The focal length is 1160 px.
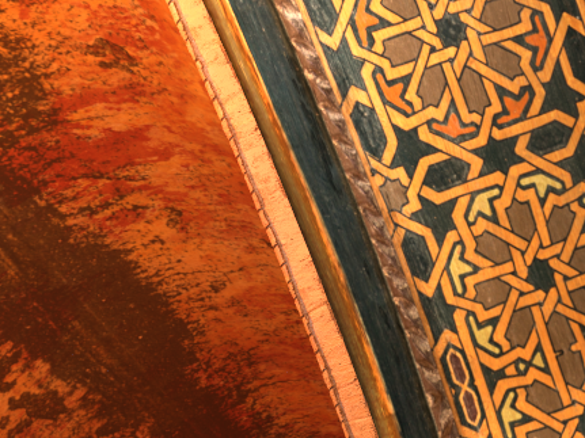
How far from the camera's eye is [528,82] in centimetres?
321

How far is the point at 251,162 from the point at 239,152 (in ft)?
0.15

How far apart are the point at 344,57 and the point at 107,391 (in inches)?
107

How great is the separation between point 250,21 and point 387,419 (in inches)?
43.7

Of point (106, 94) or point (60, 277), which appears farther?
point (60, 277)

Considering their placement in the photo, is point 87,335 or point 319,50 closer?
point 319,50

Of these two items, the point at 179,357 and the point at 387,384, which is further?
the point at 179,357

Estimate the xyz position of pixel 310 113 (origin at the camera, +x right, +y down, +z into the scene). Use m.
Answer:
(0.04, -0.28, 3.34)

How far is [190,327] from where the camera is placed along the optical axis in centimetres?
557

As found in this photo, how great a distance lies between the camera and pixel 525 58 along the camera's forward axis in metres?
3.20

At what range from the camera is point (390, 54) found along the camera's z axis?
328 cm

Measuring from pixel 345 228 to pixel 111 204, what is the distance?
1.99 metres

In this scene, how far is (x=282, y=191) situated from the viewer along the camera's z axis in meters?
3.35

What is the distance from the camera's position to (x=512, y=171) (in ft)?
10.6

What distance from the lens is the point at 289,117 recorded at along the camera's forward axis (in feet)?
11.0

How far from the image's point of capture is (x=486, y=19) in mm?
3212

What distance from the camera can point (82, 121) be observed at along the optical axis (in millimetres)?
4911

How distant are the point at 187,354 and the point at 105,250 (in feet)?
2.17

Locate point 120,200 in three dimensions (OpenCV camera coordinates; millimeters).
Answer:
(-646, -59, 5150)

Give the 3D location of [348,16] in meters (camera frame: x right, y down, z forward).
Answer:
(0.14, -0.53, 3.28)

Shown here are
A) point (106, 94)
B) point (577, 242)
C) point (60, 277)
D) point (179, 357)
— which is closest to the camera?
point (577, 242)

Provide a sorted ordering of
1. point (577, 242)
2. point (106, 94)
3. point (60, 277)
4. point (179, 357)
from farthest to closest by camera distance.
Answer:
1. point (179, 357)
2. point (60, 277)
3. point (106, 94)
4. point (577, 242)

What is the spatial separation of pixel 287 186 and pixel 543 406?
36.2 inches
